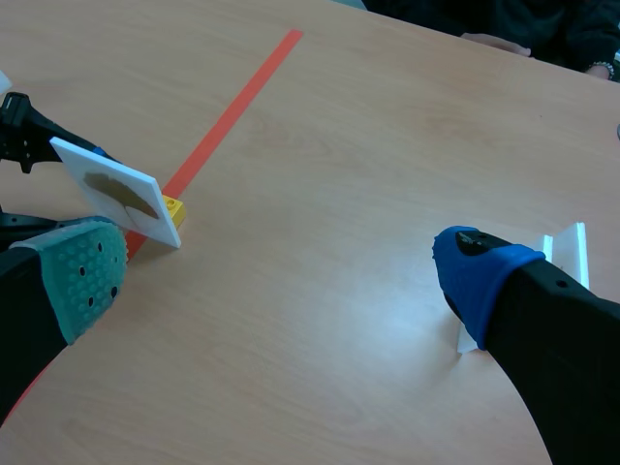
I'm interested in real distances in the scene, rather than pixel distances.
The segment joining the point at (x=272, y=314) and the point at (x=435, y=321) has a length of 147 mm.
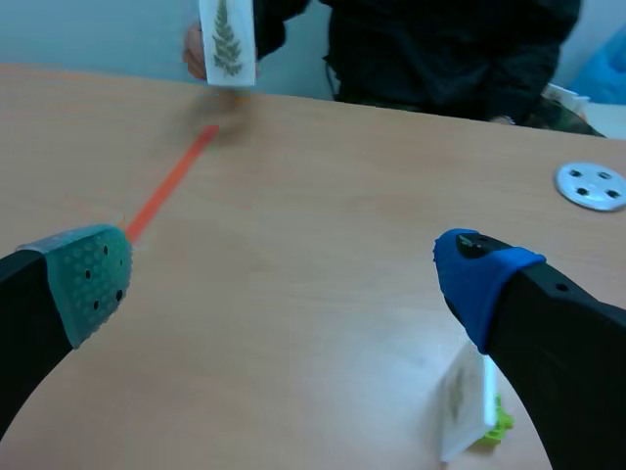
The segment joining the point at (x=553, y=209) and the point at (x=329, y=188) has a length of 253 mm.
